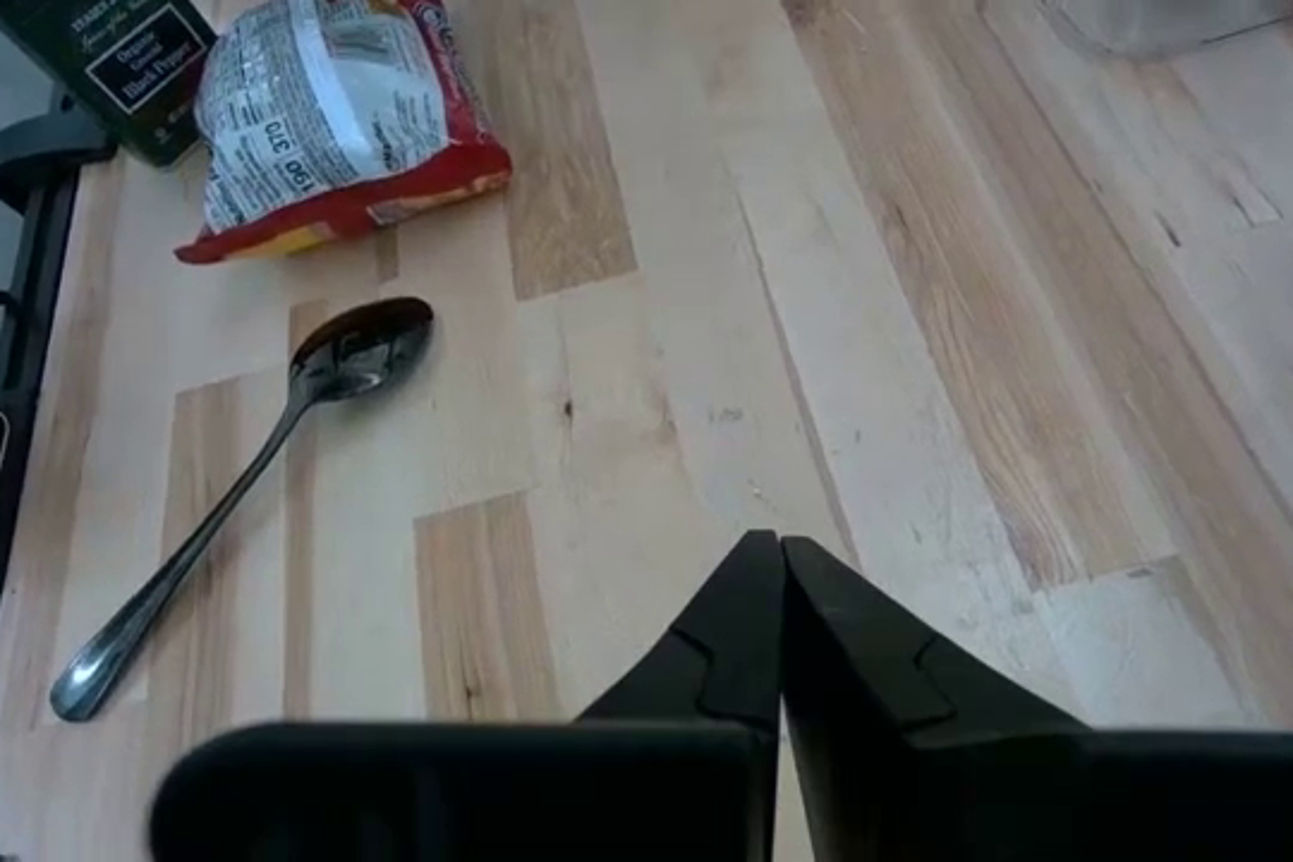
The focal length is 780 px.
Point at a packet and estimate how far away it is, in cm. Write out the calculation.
Pixel: (336, 120)
Edges: (201, 137), (476, 100)
Size in the image = sqrt((476 - 201)^2 + (137 - 100)^2) = 277 px
Real size ≈ 9.7 cm
Depth = focal length * real size / size in the image = 780 * 9.7 / 277 = 27.3 cm
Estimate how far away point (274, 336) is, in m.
0.289
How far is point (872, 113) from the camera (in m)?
0.305
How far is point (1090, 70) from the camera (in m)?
0.302
